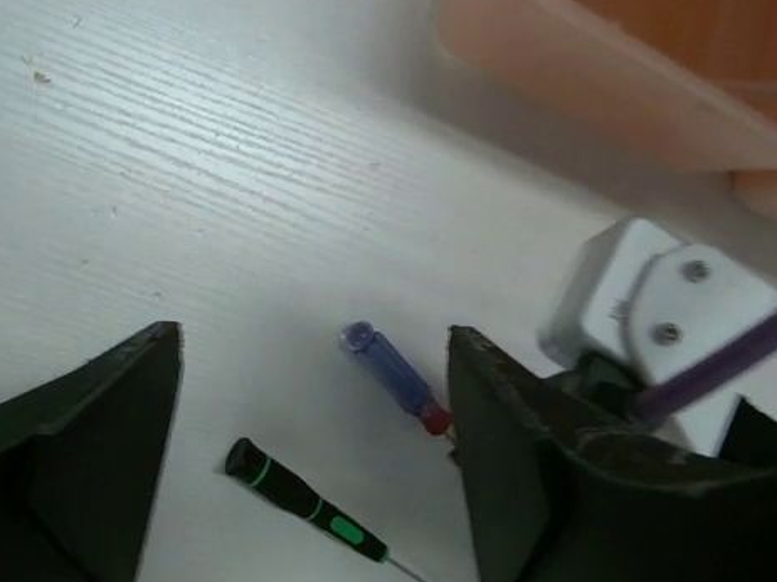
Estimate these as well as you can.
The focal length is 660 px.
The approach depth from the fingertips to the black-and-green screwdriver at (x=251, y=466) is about 3.7 centimetres.
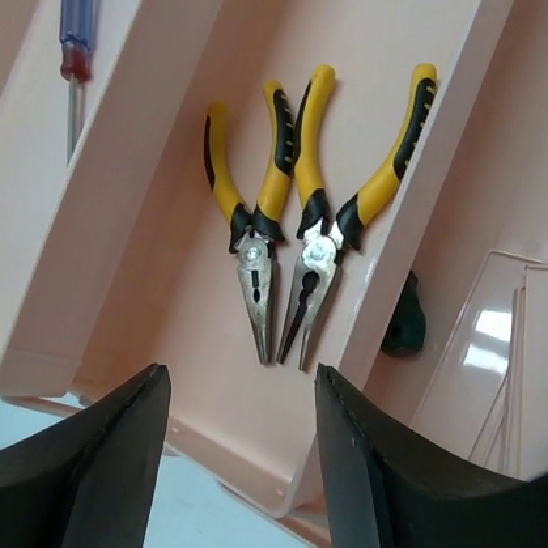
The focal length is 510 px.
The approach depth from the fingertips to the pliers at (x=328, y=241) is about 11.5 centimetres.
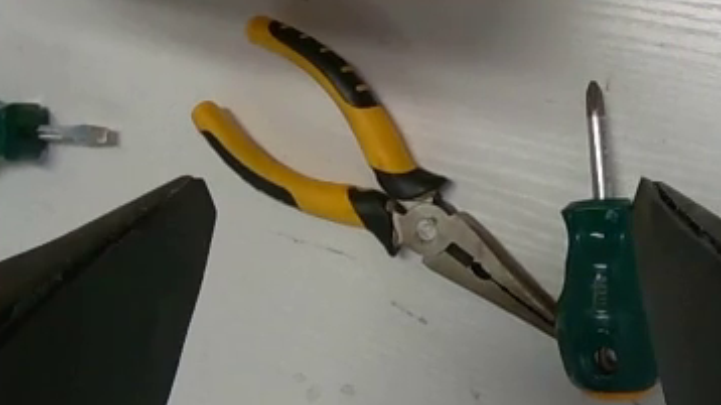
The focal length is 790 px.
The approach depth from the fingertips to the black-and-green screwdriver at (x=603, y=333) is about 1.6 centimetres.
